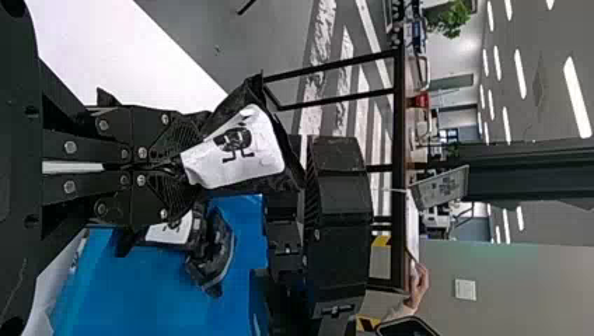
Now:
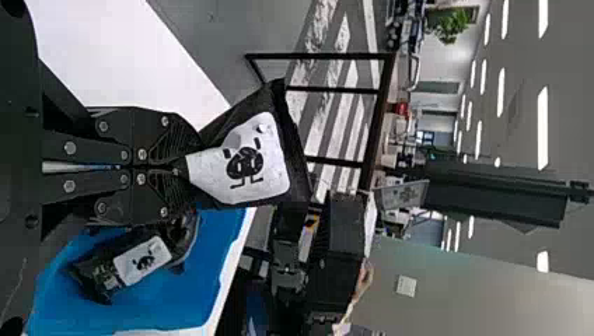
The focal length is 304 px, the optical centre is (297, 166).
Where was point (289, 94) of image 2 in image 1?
[303, 113]
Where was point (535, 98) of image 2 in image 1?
[561, 71]
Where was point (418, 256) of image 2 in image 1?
[470, 255]
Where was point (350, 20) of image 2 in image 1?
[351, 32]
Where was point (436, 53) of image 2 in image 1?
[443, 50]
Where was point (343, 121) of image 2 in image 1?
[363, 130]
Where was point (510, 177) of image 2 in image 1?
[555, 149]
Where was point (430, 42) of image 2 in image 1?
[435, 40]
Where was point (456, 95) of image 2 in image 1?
[472, 87]
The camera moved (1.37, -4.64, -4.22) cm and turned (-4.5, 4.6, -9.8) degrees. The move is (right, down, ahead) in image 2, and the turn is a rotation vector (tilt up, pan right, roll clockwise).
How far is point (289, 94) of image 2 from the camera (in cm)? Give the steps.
Match in image 1: (303, 113)
Lens distortion: small
Corrected for the turn = (303, 113) rotated by (4.5, -4.6, 9.8) degrees = (290, 88)
Disparity in y = 88 - 94 = -6 px, too small to triangulate
Depth ≈ 269.5 cm
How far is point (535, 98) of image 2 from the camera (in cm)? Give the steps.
Match in image 1: (561, 71)
Lens distortion: small
Corrected for the turn = (561, 71) rotated by (4.5, -4.6, 9.8) degrees = (539, 94)
Disparity in x = 539 - 535 = 4 px, too small to triangulate
Depth ≈ 459.3 cm
